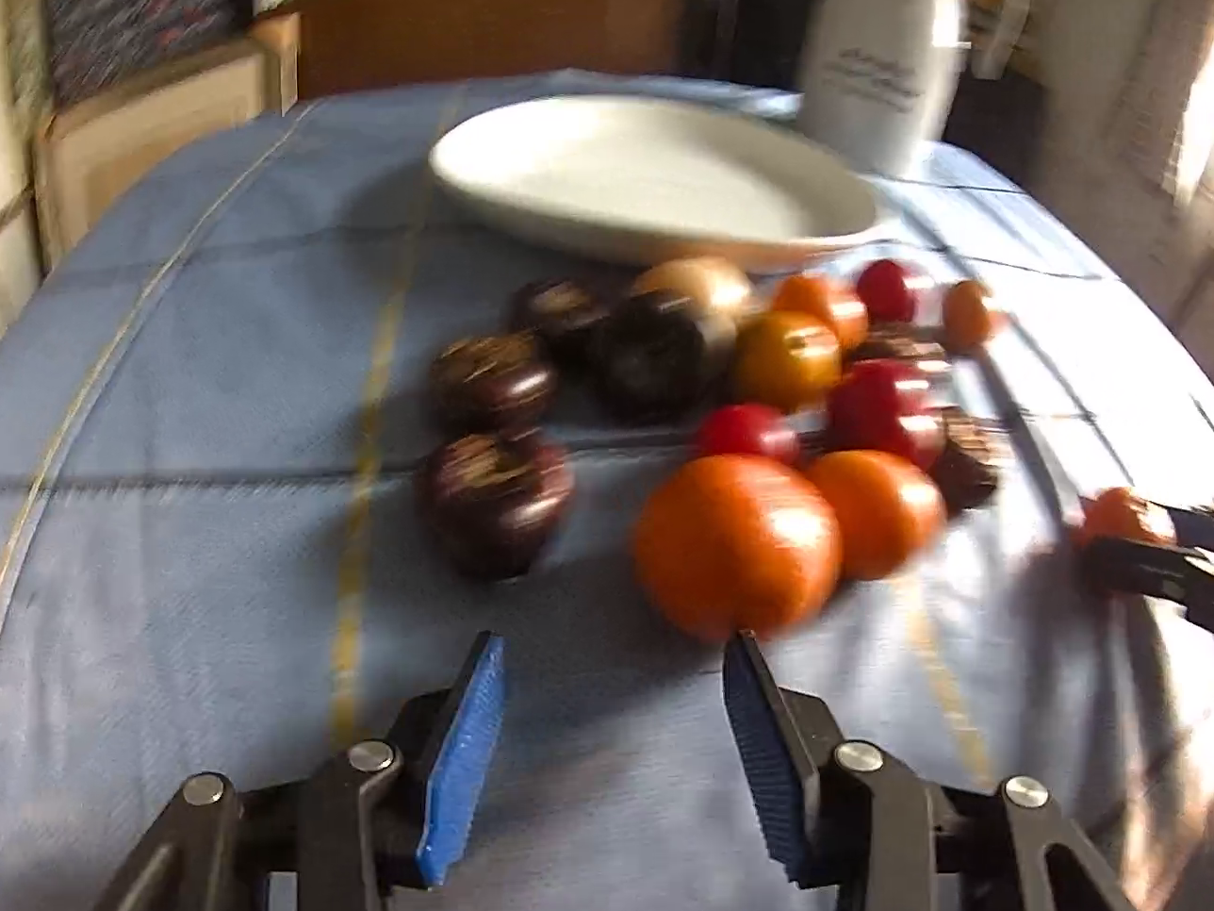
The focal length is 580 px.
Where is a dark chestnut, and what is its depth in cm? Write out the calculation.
Pixel: (495, 493)
Edge pixels: (420, 510), (568, 503)
Span in the image = √((568 - 420)² + (510 - 503)²) = 148 px
Real span ≈ 3.8 cm
Depth = focal length · real span / span in the image = 580 · 3.8 / 148 = 14.9 cm
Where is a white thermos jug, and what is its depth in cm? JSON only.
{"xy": [883, 59], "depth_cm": 34.9}
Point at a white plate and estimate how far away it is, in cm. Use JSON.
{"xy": [621, 178], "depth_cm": 31.7}
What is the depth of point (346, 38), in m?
0.766
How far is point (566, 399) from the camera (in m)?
0.195
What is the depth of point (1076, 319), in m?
0.319
